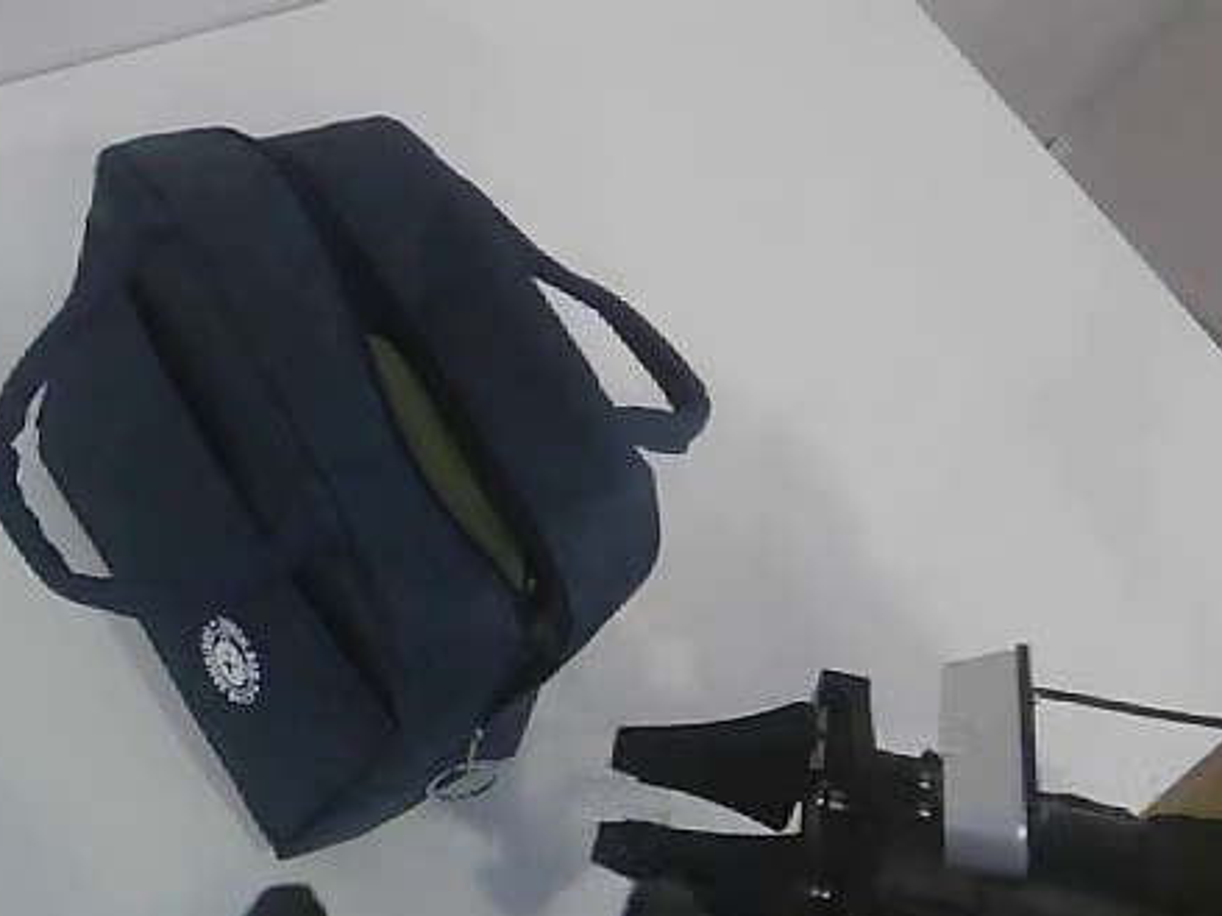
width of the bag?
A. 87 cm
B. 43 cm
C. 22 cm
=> C
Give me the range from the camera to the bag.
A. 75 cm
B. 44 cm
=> B
